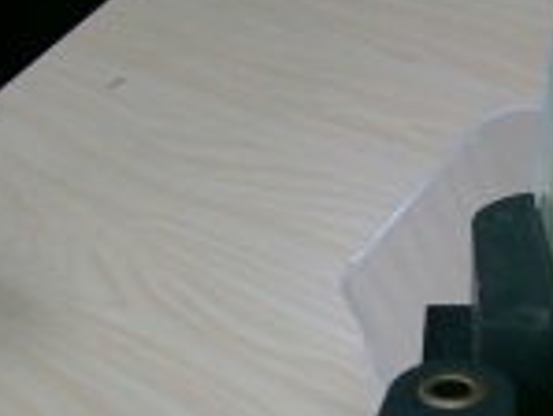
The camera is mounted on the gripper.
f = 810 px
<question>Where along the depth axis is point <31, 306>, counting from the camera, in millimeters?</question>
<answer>Somewhere near 560 mm.</answer>
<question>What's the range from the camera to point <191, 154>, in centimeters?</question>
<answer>59.7 cm, roughly.</answer>
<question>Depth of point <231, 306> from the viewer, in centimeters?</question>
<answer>Approximately 48.8 cm.</answer>
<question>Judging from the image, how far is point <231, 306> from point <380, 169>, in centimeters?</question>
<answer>Estimated: 12.4 cm.</answer>
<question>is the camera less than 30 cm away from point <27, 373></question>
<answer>no</answer>
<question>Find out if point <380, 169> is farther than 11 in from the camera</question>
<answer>yes</answer>
